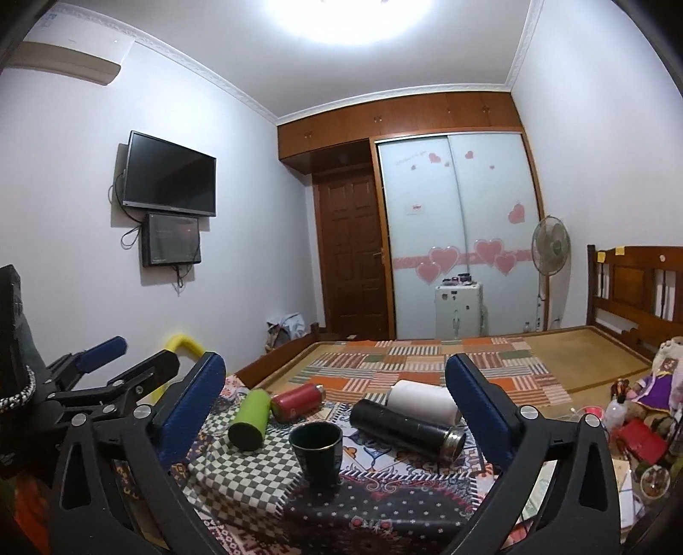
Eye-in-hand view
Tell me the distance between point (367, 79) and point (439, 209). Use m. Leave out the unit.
1.40

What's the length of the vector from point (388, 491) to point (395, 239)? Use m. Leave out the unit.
2.24

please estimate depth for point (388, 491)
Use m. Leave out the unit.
0.28

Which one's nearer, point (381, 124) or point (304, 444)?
point (304, 444)

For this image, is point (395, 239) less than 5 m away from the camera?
yes

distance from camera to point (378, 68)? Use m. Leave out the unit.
1.71

